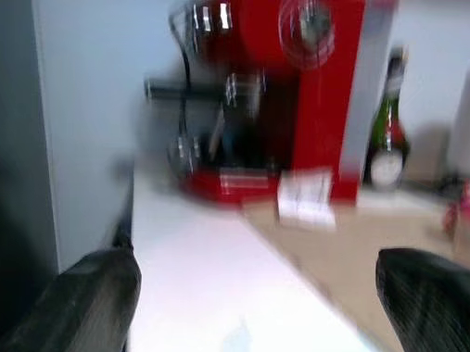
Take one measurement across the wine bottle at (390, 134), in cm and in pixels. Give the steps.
Actual span ≈ 22.1 cm
Edge pixels: (381, 189), (405, 58)
Span in pixels = √((405 − 381)² + (189 − 58)²) = 133 px
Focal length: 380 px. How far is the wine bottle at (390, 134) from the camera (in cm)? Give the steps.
Depth = focal length × actual span / span in pixels = 380 × 22.1 / 133 = 63.1 cm
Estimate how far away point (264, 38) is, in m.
0.430
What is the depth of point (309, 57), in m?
0.451
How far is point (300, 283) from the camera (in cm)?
29.7
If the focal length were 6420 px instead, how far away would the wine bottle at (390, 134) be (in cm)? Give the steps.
Depth = focal length × actual span / span in pixels = 6420 × 22.1 / 133 = 1066.8 cm
